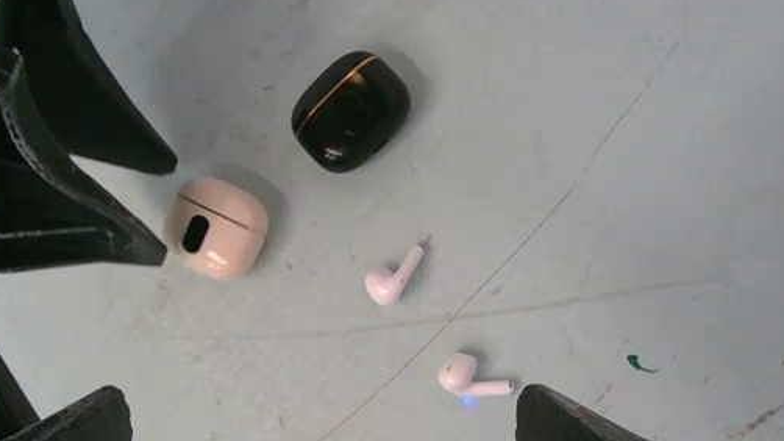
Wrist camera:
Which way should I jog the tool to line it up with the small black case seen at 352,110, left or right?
Aligning the TCP with the small black case seen at 352,110 requires a shift to the right.
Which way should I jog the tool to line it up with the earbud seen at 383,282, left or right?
Aligning the TCP with the earbud seen at 383,282 requires a shift to the right.
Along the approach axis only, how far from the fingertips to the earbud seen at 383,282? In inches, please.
Along where the gripper points, the separation between its tips and the earbud seen at 383,282 is 4.8 inches.
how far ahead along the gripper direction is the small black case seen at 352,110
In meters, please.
The remaining forward travel before the fingers are even with the small black case seen at 352,110 is 0.183 meters.
